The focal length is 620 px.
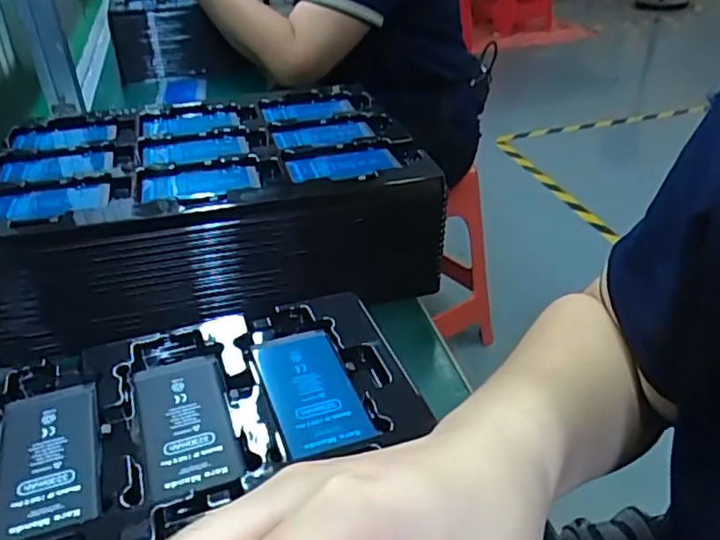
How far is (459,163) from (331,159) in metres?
0.705

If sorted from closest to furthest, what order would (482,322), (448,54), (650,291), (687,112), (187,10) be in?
(650,291) < (187,10) < (448,54) < (482,322) < (687,112)

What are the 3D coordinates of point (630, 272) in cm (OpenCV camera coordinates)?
(13.8, 0.1, 32.1)

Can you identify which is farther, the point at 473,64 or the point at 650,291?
the point at 473,64

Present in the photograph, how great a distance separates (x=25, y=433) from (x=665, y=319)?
0.299 metres

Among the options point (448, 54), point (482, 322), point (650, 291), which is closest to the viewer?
point (650, 291)

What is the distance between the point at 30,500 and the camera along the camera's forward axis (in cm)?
25.9

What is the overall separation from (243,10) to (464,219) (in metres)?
0.608

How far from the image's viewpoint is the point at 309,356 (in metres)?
0.334

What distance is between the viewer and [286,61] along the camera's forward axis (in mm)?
1003

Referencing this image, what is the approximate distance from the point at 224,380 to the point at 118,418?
2.15 inches

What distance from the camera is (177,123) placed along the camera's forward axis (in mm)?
554

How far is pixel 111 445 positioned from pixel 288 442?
0.084 meters

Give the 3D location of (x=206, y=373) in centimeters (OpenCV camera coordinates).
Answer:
(-8.2, 5.5, 32.4)

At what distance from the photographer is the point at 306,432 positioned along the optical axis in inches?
11.49

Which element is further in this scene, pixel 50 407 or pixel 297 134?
pixel 297 134

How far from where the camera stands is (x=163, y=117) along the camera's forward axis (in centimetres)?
56.0

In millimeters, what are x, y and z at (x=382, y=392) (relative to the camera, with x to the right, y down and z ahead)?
(11, 61, 308)

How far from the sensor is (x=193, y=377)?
12.59 inches

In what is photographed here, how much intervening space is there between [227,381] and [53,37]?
61.8 centimetres

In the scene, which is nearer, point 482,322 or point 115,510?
point 115,510

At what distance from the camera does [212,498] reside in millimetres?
262

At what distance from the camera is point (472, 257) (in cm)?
140.0
